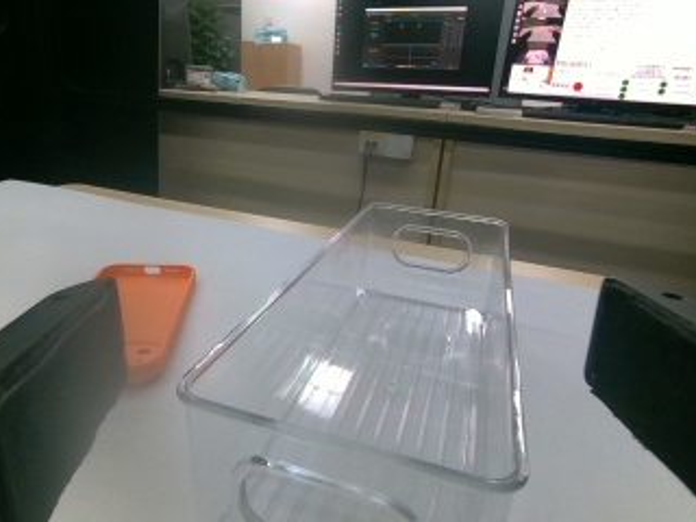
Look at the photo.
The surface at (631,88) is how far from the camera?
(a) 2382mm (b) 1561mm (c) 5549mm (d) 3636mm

(b)

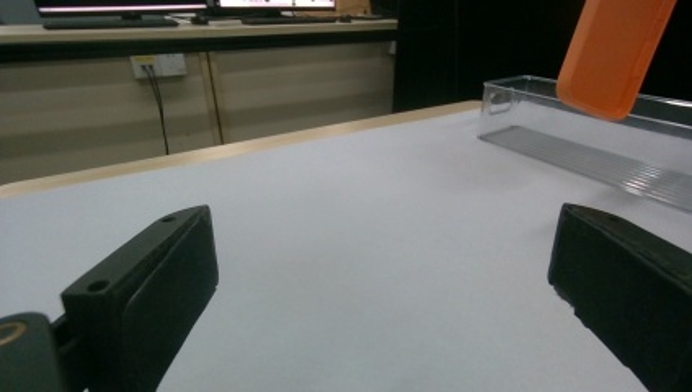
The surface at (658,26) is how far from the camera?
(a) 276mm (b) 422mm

(a)

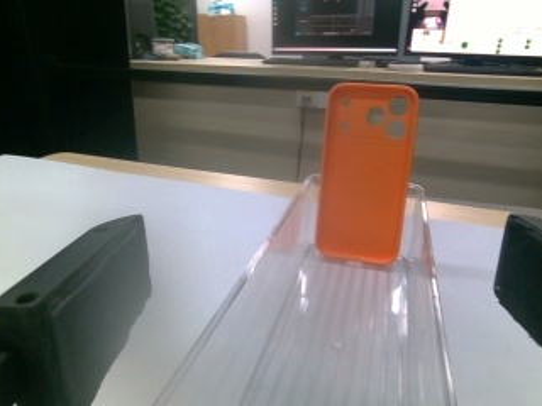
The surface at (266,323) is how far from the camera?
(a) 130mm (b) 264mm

(b)

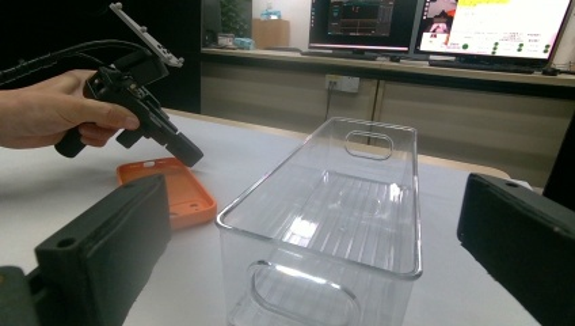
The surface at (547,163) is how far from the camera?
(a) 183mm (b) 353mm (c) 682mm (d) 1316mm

(d)

